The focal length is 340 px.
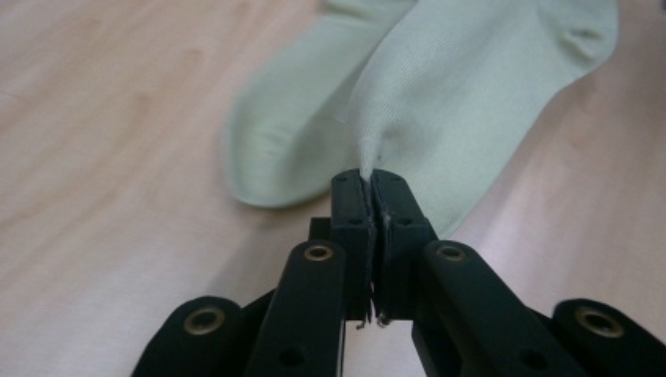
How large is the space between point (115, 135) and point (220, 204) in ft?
0.236

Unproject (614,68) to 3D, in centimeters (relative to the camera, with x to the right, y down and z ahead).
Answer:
(19.5, -8.2, 23.2)

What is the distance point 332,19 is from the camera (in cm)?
22.7

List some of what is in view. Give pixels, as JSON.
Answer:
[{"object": "fabric", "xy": [470, 101]}]

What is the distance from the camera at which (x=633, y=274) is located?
0.177 m

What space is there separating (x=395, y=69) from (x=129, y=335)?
15.5 centimetres

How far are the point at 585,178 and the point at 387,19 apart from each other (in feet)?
0.520

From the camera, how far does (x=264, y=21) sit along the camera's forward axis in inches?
8.74

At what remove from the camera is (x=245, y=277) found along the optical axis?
0.161 metres

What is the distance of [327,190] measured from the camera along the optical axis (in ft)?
0.587

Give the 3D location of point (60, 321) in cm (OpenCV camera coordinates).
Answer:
(-11.9, 5.9, 14.8)

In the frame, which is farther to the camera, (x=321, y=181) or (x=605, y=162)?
(x=605, y=162)

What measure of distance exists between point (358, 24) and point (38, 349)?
24.4 cm

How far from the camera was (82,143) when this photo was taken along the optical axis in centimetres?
18.0

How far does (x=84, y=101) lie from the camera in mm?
190

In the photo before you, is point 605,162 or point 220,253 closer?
point 220,253

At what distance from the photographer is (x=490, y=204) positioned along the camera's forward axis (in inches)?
7.26

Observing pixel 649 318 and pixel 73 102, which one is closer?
pixel 649 318
